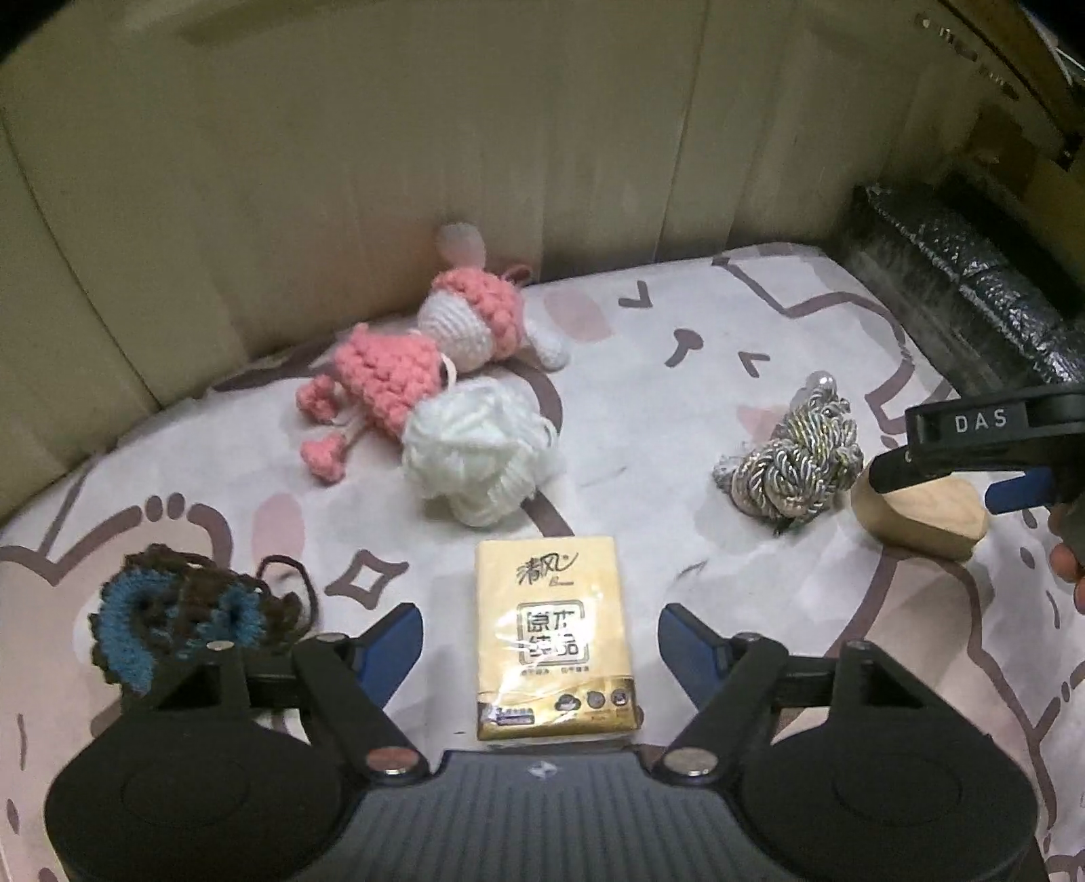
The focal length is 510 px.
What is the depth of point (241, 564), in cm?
20.1
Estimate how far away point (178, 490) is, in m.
0.216
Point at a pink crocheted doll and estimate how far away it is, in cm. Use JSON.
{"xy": [421, 353], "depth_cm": 22.2}
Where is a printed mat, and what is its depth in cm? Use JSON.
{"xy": [678, 434], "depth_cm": 24.7}
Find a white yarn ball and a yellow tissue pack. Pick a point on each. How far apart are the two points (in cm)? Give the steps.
White yarn ball: pixel (478, 450), depth ≈ 18.4 cm
Yellow tissue pack: pixel (553, 638), depth ≈ 16.5 cm
Gap across the image ≈ 7.0 cm
Depth gap = 18.4 − 16.5 = 1.9 cm
Straight-line distance = √(gap across the image² + depth gap²) = √(7.0² + 1.9²) = 7.3 cm
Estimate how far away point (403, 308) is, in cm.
27.6
